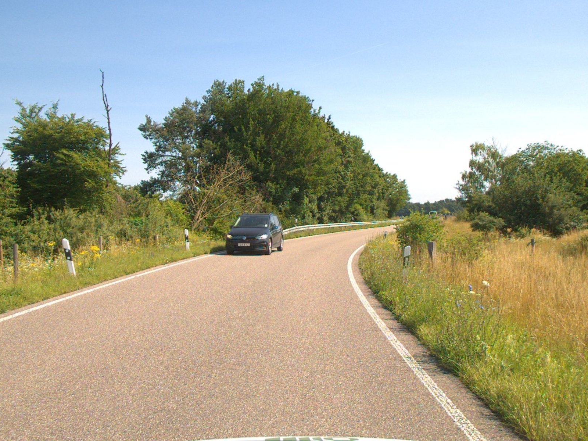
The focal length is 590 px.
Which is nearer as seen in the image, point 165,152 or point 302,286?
point 302,286

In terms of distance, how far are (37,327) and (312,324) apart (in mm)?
3729

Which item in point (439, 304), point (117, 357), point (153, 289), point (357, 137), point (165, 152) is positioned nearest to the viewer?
point (117, 357)

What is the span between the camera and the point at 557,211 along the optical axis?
45.2 metres

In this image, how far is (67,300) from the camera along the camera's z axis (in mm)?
10408

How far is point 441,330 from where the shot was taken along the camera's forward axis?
7176mm

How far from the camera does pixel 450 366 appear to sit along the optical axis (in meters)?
6.15

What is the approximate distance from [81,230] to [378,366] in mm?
23048

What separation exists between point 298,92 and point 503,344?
5288 cm

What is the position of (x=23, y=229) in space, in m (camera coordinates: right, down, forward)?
(-11.81, 0.38, 25.62)

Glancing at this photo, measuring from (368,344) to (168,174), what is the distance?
140ft

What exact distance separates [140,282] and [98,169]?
15.9 meters

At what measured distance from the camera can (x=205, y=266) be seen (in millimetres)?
17665

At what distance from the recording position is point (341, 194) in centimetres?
7010

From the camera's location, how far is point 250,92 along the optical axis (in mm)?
49034

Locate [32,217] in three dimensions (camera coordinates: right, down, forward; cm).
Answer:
(-1307, -17, 2932)

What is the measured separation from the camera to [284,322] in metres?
8.57

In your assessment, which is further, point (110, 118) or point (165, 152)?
point (165, 152)

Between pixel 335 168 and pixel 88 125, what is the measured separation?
34.8m

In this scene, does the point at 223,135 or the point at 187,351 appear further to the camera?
the point at 223,135

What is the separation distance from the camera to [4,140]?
32057 mm

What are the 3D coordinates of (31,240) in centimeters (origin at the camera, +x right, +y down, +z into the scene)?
(-1135, 82, 2543)

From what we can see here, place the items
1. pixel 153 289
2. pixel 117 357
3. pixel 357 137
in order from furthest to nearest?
pixel 357 137, pixel 153 289, pixel 117 357
